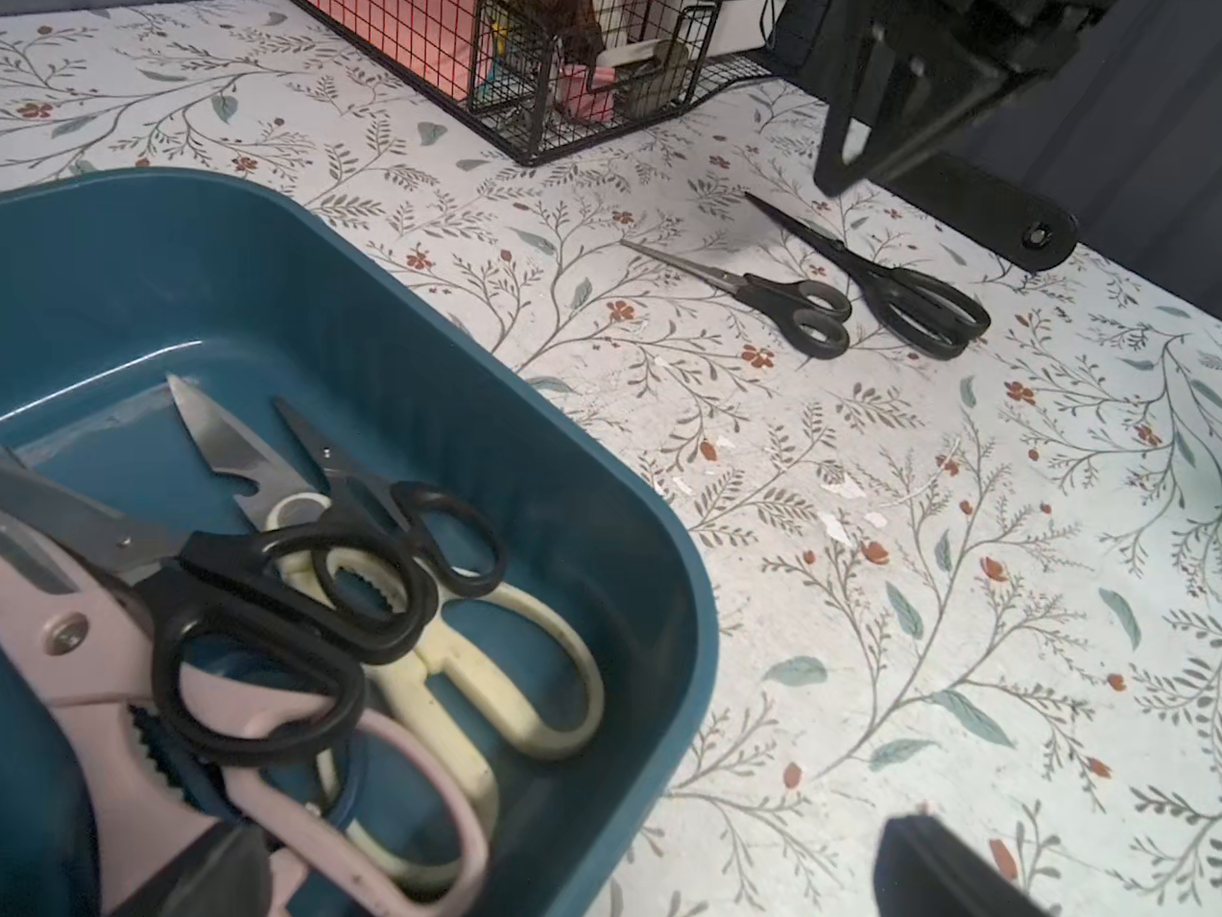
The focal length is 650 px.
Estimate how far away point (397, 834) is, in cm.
17.4
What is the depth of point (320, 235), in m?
0.22
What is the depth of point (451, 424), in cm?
21.9
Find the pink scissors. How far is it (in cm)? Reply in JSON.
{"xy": [76, 646], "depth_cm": 17.1}
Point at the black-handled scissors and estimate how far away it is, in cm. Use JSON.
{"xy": [921, 306], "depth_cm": 38.8}
